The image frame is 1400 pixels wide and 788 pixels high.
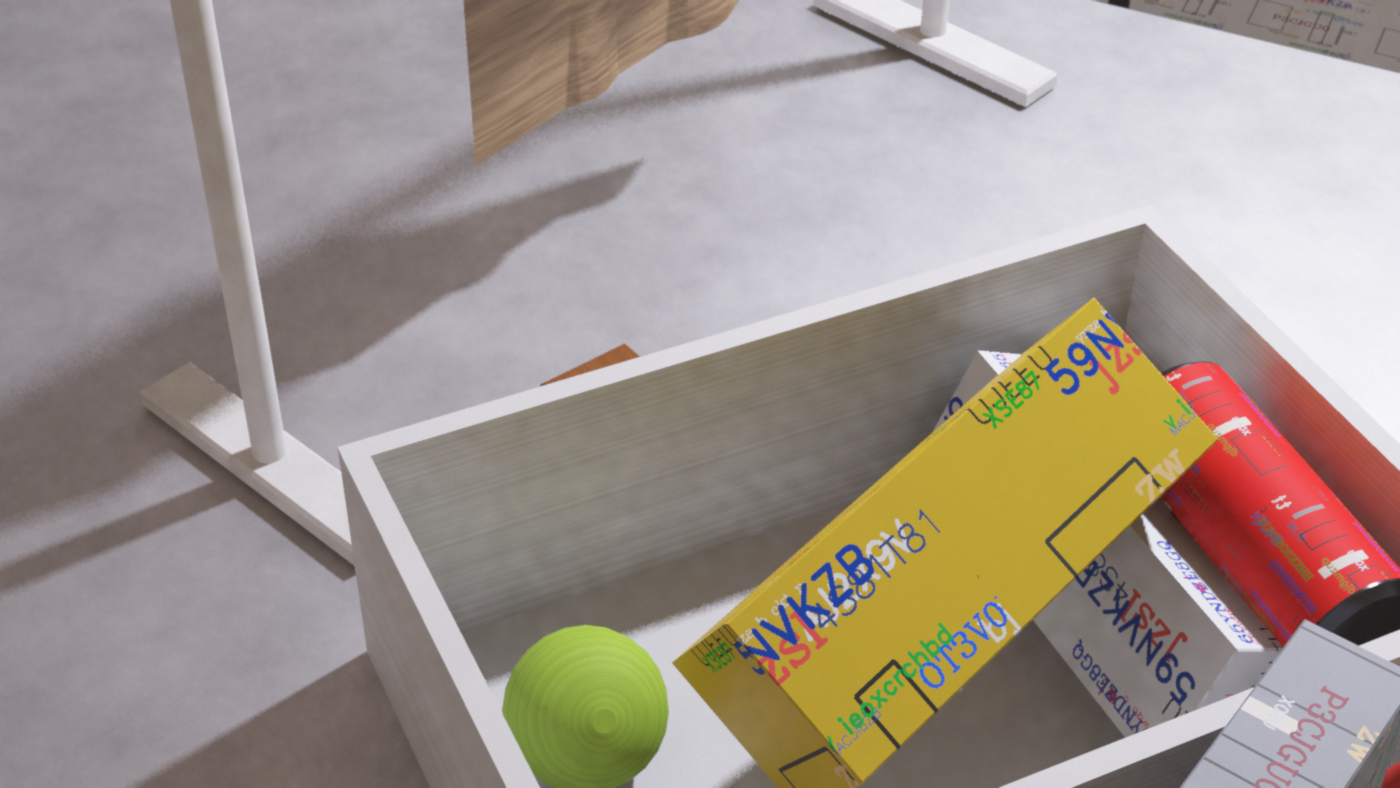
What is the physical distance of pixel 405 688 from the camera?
32.77 inches

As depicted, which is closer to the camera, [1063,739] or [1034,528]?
[1034,528]

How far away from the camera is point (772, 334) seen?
87.2 cm

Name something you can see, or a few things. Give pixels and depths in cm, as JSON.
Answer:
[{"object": "can", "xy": [1277, 522], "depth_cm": 80.1}]

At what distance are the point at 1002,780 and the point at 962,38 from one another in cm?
54.1

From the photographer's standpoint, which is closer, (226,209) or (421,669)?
(421,669)

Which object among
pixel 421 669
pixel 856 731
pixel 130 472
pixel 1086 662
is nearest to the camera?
pixel 856 731

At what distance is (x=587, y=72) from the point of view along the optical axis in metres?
1.036

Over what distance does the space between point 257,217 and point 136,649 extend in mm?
306

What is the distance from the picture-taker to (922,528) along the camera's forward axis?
751mm

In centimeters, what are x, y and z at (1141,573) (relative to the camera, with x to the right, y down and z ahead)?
(17.4, 7.1, 82.6)

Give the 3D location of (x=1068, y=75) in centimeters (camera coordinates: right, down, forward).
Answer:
(21.7, -18.8, 123.7)

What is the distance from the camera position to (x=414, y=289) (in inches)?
42.60

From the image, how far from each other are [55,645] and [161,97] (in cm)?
41.9

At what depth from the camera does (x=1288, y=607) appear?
31.06 inches

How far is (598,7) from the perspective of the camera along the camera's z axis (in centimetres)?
101.9

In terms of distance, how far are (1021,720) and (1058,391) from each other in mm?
162

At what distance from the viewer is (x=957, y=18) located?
1282mm
